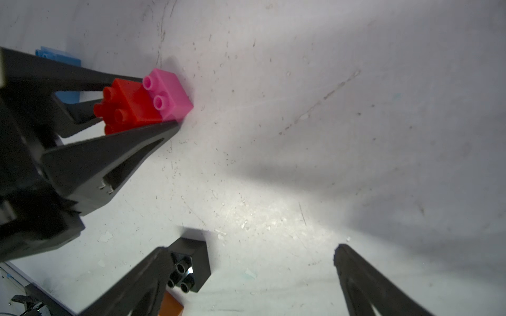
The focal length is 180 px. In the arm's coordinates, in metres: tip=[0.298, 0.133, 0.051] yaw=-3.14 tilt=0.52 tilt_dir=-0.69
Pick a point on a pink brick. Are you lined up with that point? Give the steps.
Pink brick: pixel (160, 82)
Going straight down, the gripper lands at: (272, 221)
Offset right in the picture ≈ -0.077 m
Offset up in the picture ≈ 0.092 m
Picture right, in the arm's axes = (cos(yaw), sin(yaw)) = (cos(-3.14), sin(-3.14)) = (-1.000, -0.002)
Picture up, in the arm's axes = (-sin(yaw), cos(yaw)) = (0.002, -1.000)
Move = offset right × picture right + offset up × picture up = -0.077 × (-1.000, -0.002) + 0.092 × (0.002, -1.000) = (0.077, -0.092) m
Target = tip + move = (0.298, 0.133) + (0.077, -0.092) = (0.375, 0.041) m
Length of the move = √(0.077² + (-0.092)²) = 0.120 m
Lined up (within 0.02 m)? 0.120 ≥ 0.02, so no
